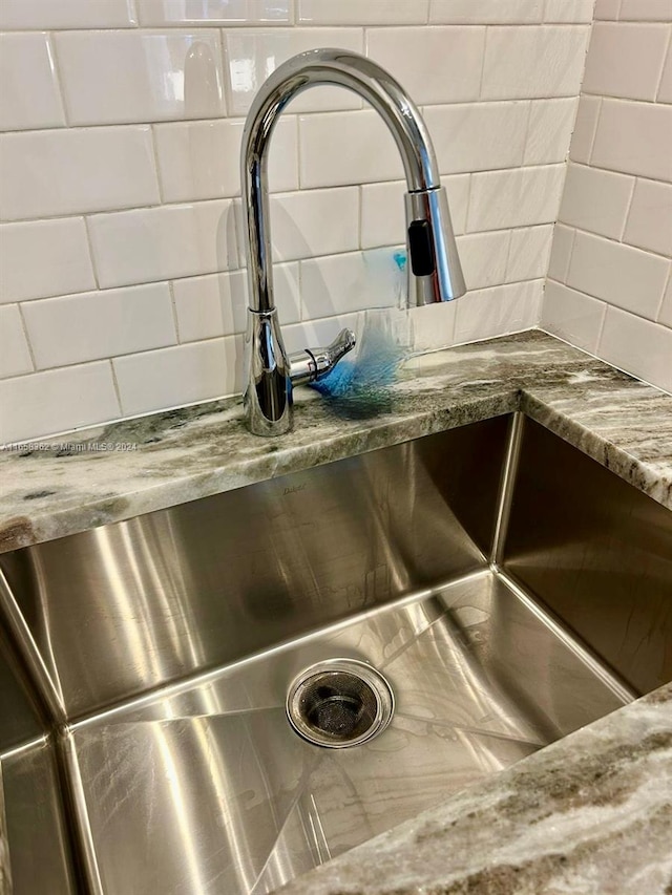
I'm curious how wide the chrome faucet @ (420, 226) is. [mm] Roughly is fine. -> 192
How long is the chrome faucet @ (420, 226) in actual size (mm)? Roughly is fine. -> 333
Compute the real length of the subway tile @ (141, 77). [mm] Roughly is fine. -> 148
Hey, how wide's the drain strainer @ (339, 703) (mm)? Roughly is fine. -> 115
Determine whether the faucet handle lever @ (320, 359) is narrower than 18mm. Write 1 for yes and 0 for no. -> 0
What's the z-distance of the drain strainer @ (339, 703) from the camera (mm)? Roughly is fine. -> 1090
How far do you reckon the subway tile @ (141, 77) is from the faucet handle lever @ (320, 359) (mm)? Roughly is fine. -> 326
